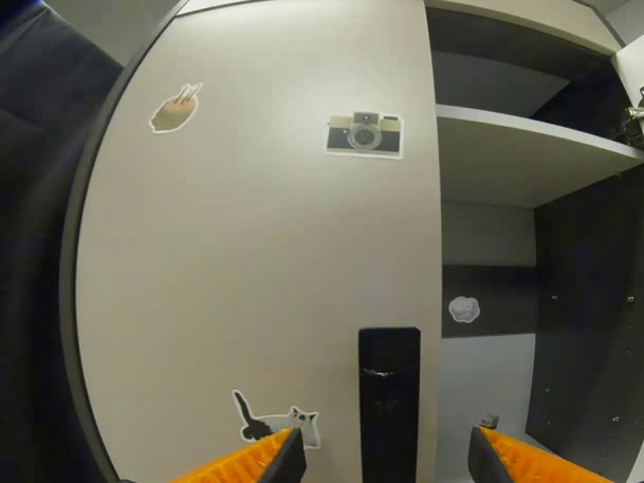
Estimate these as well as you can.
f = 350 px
does the black vertical handle at column 389, row 422 exceed 7 cm in distance from the camera
a: Yes
b: No

a

Report the depth value at point column 483, row 159.
a: 14.2 cm
b: 30.0 cm

b

From the camera's point of view, is the dark inner wall at column 590, row 323 or point column 203, row 103 farther away?
a: the dark inner wall at column 590, row 323
b: point column 203, row 103

a

Which is the far one, the white shelf at column 517, row 152 or point column 233, row 401?
a: the white shelf at column 517, row 152
b: point column 233, row 401

a

Say the depth of point column 417, row 228.
a: 27.3 cm
b: 18.5 cm

b

Point column 217, row 375 is how far from the camera?
a: 17.5 cm
b: 5.9 cm
c: 8.5 cm
d: 12.2 cm

a

Of point column 518, row 358 and point column 307, row 168, which lies nearer to the camera?
a: point column 307, row 168
b: point column 518, row 358

a

